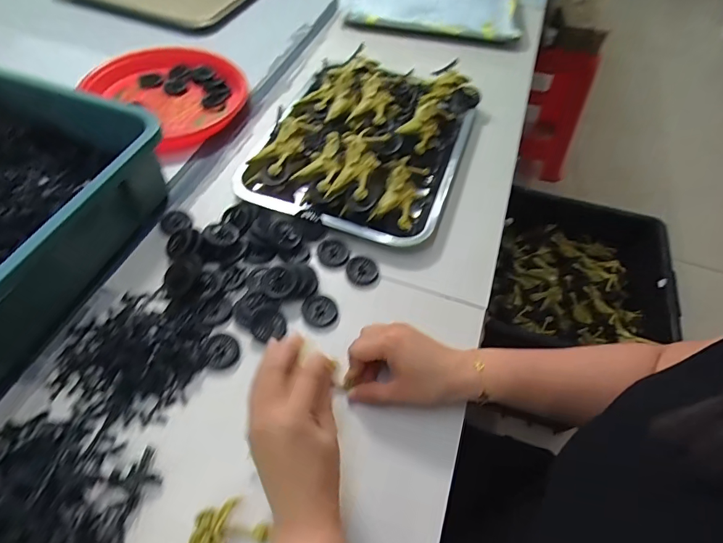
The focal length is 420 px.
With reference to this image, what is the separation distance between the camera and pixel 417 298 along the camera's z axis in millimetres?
483

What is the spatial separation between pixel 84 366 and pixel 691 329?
1.825 metres

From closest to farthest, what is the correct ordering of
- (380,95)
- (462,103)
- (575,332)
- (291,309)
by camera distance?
(291,309) < (380,95) < (462,103) < (575,332)

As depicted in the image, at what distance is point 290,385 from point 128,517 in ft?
0.552

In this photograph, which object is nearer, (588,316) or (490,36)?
(490,36)

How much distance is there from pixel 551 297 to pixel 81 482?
861 mm

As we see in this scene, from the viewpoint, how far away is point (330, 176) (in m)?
0.514

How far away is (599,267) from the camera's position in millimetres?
948

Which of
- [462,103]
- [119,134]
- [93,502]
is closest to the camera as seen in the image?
[93,502]

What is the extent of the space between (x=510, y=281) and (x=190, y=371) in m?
0.749

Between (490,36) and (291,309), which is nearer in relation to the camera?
(291,309)

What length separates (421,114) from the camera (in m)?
0.567

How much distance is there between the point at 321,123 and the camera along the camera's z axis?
1.794 ft

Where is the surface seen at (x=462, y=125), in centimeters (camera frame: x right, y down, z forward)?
(14.5, -20.8, 60.6)

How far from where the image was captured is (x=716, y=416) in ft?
0.671

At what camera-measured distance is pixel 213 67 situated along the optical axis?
0.666m

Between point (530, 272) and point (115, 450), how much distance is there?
0.856 metres

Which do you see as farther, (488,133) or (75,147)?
(488,133)

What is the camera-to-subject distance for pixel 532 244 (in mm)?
1020

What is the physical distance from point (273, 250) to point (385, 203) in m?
0.145

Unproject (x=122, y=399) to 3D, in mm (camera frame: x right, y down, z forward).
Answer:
(-214, 115, 380)

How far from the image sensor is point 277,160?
53.2cm

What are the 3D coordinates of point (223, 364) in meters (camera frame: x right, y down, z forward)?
(-0.132, 0.090, 0.407)
